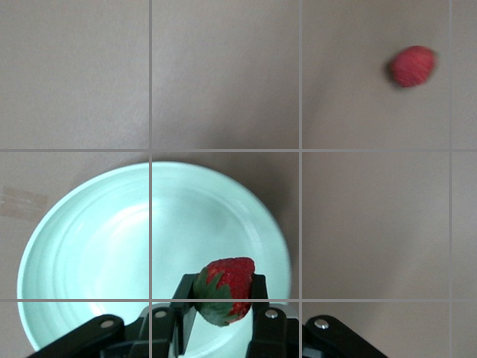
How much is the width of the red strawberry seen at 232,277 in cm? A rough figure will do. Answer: 3 cm
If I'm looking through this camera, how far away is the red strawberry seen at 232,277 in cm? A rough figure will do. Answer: 14 cm
